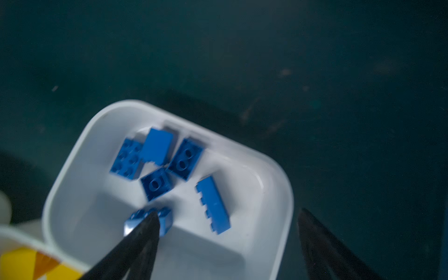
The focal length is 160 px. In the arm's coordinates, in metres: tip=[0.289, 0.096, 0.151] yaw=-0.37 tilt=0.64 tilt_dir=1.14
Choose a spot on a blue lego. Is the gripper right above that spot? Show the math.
Blue lego: at (206, 187)
Where the gripper would land: (219, 184)
Offset right in the image ≈ -0.018 m
Offset up in the image ≈ 0.002 m
Image right, in the arm's axes = (cos(yaw), sin(yaw)) = (cos(-0.37), sin(-0.37)) = (0.932, -0.362)
Image up, in the arm's axes = (-sin(yaw), cos(yaw)) = (0.362, 0.932)
Move = offset right × image right + offset up × image up = -0.018 × (0.932, -0.362) + 0.002 × (0.362, 0.932) = (-0.016, 0.008) m
New position = tip + move = (0.289, 0.096) + (-0.016, 0.008) = (0.273, 0.104) m
Distance to move = √((-0.016)² + 0.008²) = 0.018 m
Lined up (within 0.02 m)? 0.018 < 0.02, so yes
